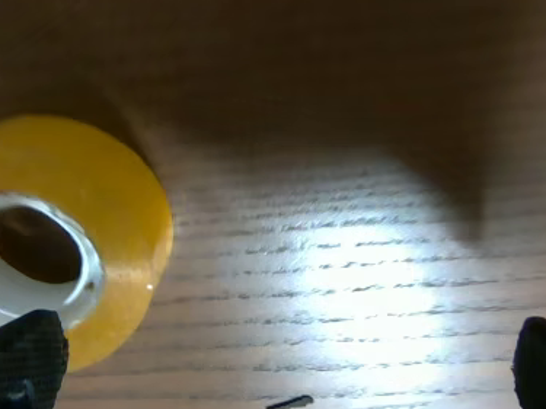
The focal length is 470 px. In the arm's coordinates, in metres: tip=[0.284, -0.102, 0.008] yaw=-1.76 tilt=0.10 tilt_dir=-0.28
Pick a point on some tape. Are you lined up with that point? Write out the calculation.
Tape: at (22, 223)
Spot straight below the gripper: (281, 279)
Gap right in the picture ≈ -0.060 m
Gap up in the picture ≈ 0.016 m
Picture right, in the arm's axes = (cos(yaw), sin(yaw)) = (cos(-1.76), sin(-1.76)) = (-0.188, -0.982)
Picture up, in the arm's axes = (-sin(yaw), cos(yaw)) = (0.982, -0.188)
Move = gap right * picture right + gap up * picture up = -0.060 * (-0.188, -0.982) + 0.016 * (0.982, -0.188) = (0.027, 0.056) m
Target = tip + move = (0.284, -0.102) + (0.027, 0.056) = (0.311, -0.046) m
Length of the move = sqrt(0.027^2 + 0.056^2) = 0.062 m
Lined up (within 0.02 m)? 0.062 >= 0.02, so no
